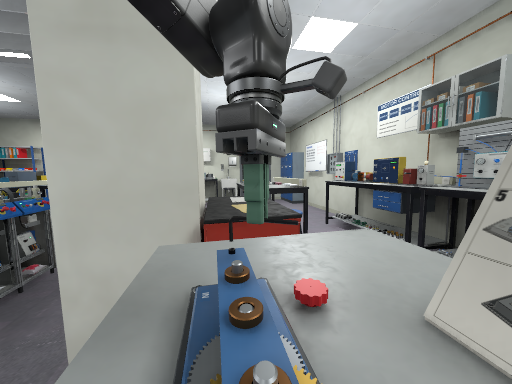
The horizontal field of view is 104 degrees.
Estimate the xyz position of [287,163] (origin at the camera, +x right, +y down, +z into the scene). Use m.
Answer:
(1.108, -1.002, 7.048)

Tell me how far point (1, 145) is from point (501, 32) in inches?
431.05

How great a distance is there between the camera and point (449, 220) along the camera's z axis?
259.6 cm

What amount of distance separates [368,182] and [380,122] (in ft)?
3.983

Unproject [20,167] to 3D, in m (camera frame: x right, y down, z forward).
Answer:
(-7.261, -0.755, 6.177)

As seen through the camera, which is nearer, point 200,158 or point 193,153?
point 193,153

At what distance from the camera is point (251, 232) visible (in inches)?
36.76

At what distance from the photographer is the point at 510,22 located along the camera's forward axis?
201.1 centimetres

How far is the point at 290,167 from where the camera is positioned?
678.5 centimetres

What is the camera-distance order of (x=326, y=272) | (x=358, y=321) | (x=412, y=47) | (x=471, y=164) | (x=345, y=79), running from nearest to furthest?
1. (x=345, y=79)
2. (x=358, y=321)
3. (x=326, y=272)
4. (x=471, y=164)
5. (x=412, y=47)

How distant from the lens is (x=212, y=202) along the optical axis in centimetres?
140.8

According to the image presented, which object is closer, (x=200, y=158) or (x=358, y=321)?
(x=358, y=321)

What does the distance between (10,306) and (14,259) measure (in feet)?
1.311

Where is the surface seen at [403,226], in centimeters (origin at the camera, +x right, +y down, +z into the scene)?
(238.2, 55.7, 323.5)

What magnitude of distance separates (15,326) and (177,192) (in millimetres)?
1710

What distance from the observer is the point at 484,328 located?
20.4cm

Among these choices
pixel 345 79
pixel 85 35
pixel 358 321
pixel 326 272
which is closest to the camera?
pixel 345 79

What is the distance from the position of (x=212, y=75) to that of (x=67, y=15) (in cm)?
105.2

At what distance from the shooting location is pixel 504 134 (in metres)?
1.780

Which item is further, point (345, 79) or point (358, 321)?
point (358, 321)

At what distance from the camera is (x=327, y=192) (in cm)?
402.2

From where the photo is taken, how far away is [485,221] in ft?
0.799

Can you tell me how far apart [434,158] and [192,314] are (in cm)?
360.7
